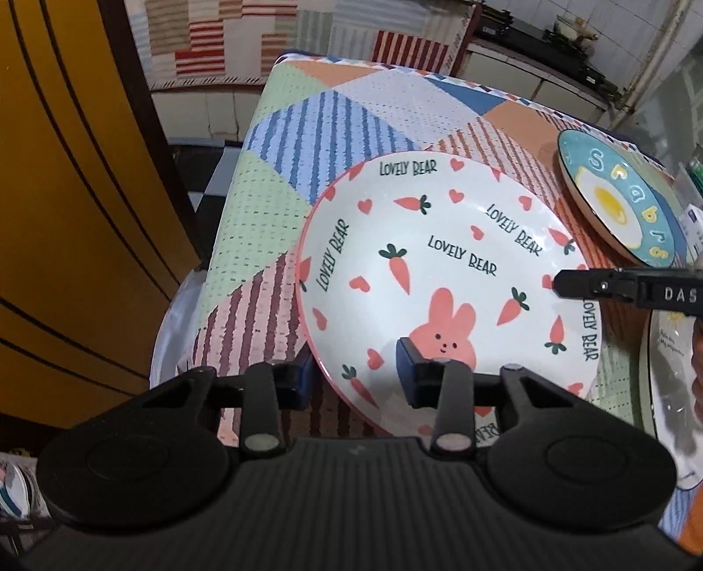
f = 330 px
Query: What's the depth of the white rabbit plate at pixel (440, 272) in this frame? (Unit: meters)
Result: 0.203 m or so.
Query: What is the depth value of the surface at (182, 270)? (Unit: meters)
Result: 0.450 m or so.
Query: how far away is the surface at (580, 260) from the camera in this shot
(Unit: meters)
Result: Its depth is about 0.198 m.
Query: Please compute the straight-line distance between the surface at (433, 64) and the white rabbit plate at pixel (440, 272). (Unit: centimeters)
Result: Close to 109.4 cm.
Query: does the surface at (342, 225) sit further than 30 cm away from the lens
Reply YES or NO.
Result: NO
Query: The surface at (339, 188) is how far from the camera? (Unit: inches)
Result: Around 7.5 in.
